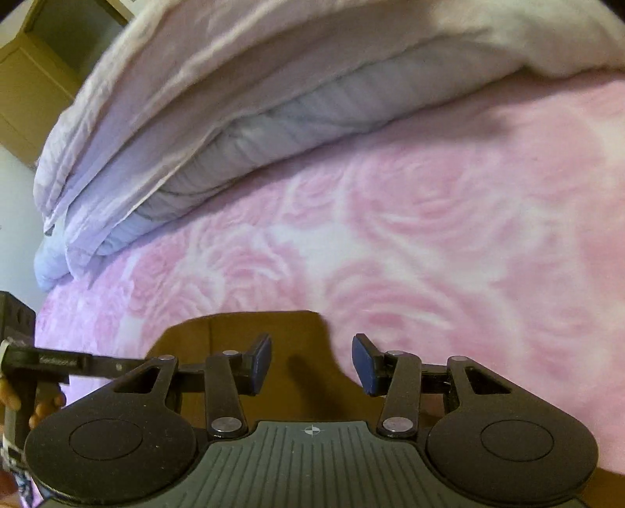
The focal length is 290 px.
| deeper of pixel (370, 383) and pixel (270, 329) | Pixel (270, 329). |
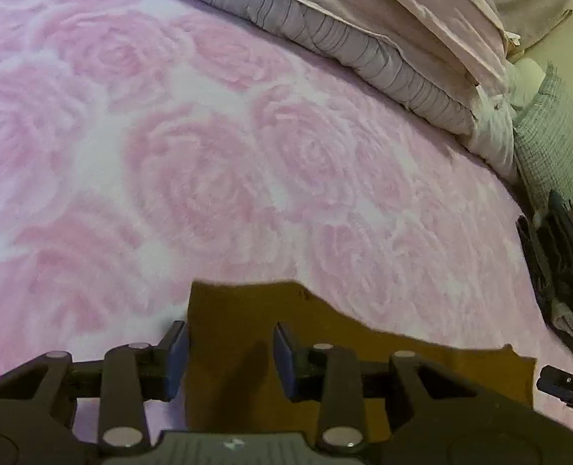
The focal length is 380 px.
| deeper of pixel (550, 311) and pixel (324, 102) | Pixel (550, 311). |
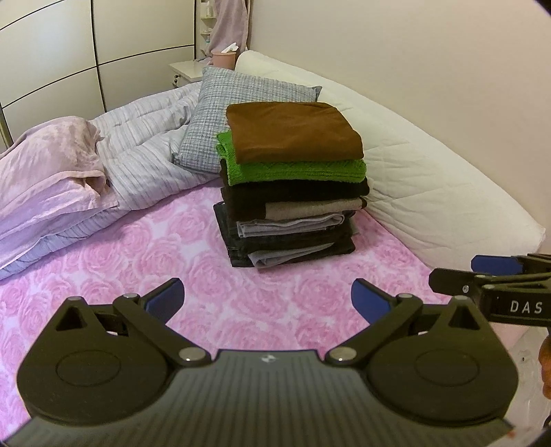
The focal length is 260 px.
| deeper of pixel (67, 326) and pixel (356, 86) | Pixel (356, 86). |
